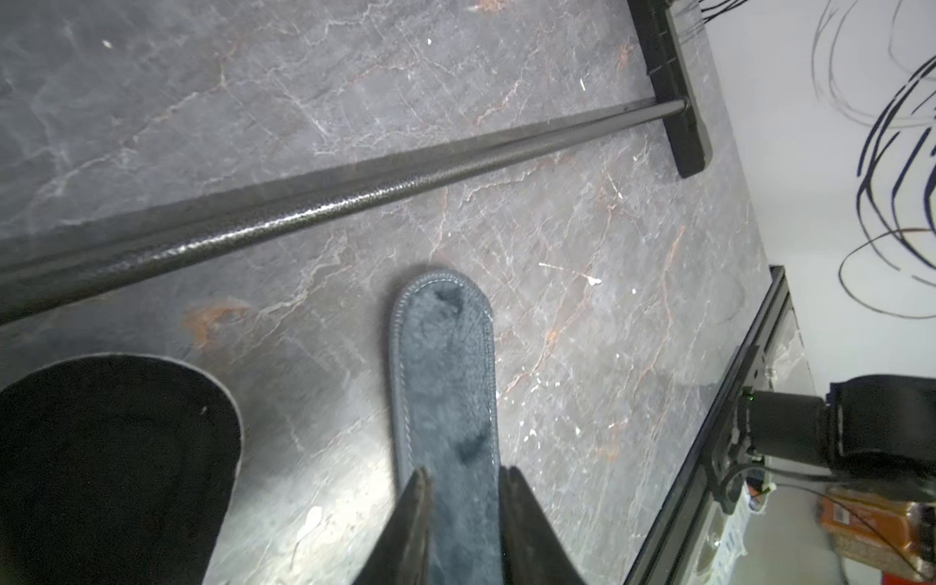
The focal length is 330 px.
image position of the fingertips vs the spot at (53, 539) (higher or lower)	higher
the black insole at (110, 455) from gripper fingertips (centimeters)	11
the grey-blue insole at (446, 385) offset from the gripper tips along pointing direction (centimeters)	7
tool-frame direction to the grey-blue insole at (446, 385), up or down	down
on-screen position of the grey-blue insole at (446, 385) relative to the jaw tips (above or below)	above
